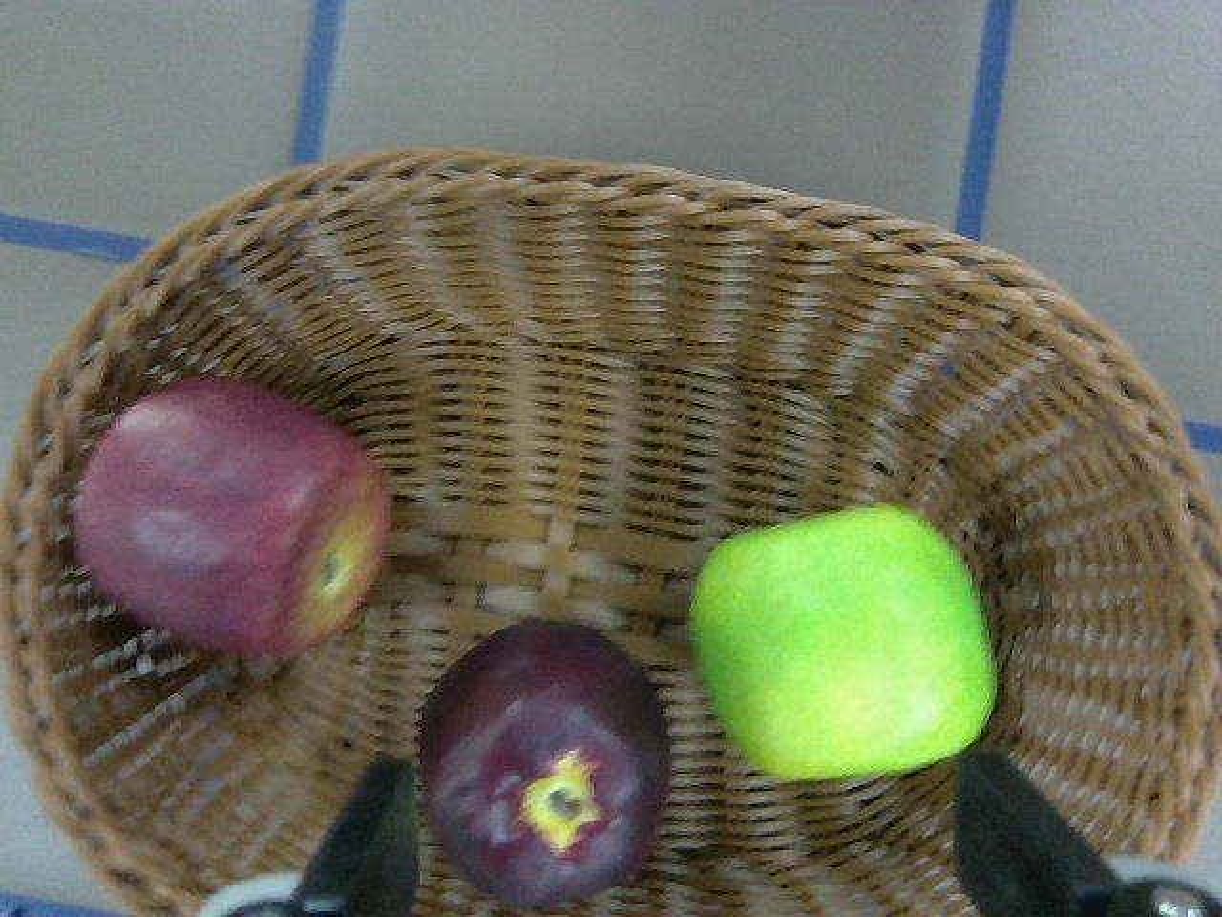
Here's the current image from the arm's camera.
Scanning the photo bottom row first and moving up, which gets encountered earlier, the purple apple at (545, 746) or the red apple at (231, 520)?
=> The purple apple
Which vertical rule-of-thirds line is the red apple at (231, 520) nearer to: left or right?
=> Left
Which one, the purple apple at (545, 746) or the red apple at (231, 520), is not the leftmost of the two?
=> The purple apple
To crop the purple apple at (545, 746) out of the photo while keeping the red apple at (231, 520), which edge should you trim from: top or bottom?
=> Bottom
